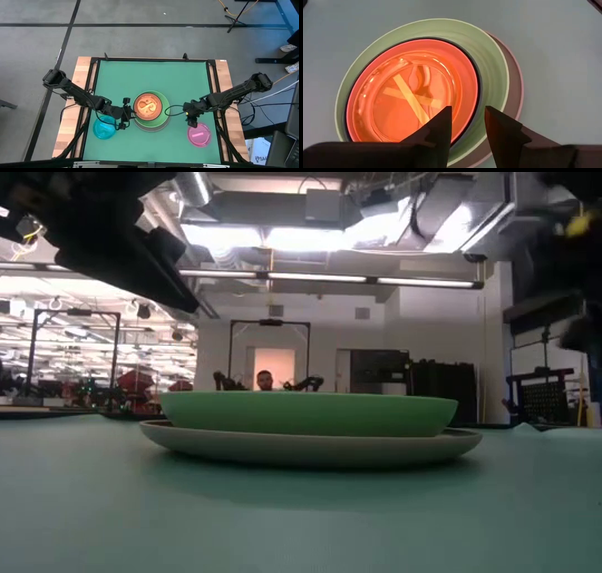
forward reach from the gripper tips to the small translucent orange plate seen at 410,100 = 104 millimeters
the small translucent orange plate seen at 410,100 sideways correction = 74 millimeters left
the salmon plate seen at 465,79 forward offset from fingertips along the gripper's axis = 101 millimeters
